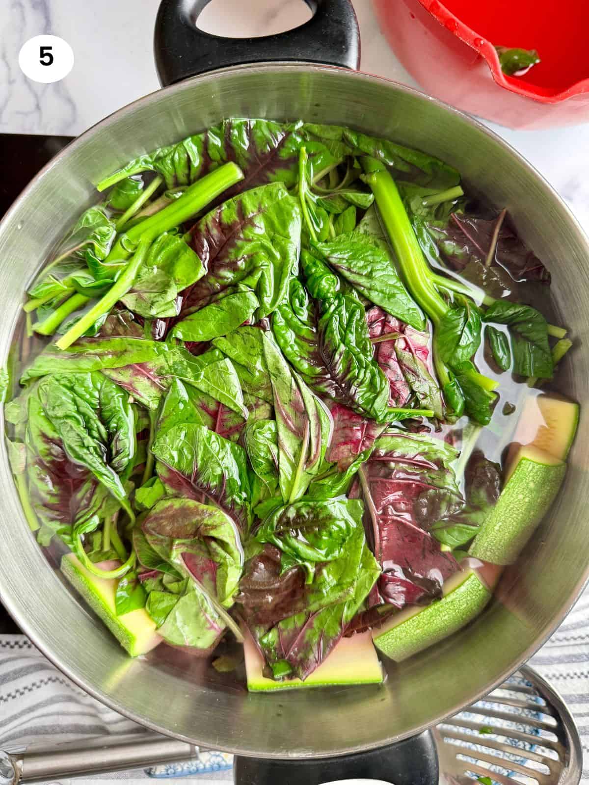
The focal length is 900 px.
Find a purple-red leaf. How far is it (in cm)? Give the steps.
Position in the image: (401, 519)
Edges: (404, 435), (406, 604)
Apparent span = √((406 - 404)² + (604 - 435)²) = 169 px
Actual span ≈ 8.1 cm
Depth = focal length · actual span / apparent span = 900 · 8.1 / 169 = 43.1 cm
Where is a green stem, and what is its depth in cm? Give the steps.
Position in the image: (405, 242)
Edges: (371, 159), (437, 324)
Apparent span = √((437 - 371)² + (324 - 159)²) = 178 px
Actual span ≈ 8.5 cm
Depth = focal length · actual span / apparent span = 900 · 8.5 / 178 = 43.0 cm
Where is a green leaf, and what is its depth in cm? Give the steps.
Position in the image: (145, 369)
Edges: (40, 355), (238, 381)
Apparent span = √((238 - 40)² + (381 - 355)²) = 200 px
Actual span ≈ 9.4 cm
Depth = focal length · actual span / apparent span = 900 · 9.4 / 200 = 42.3 cm
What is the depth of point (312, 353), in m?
0.425
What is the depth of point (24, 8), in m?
0.473
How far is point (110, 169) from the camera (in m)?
0.428
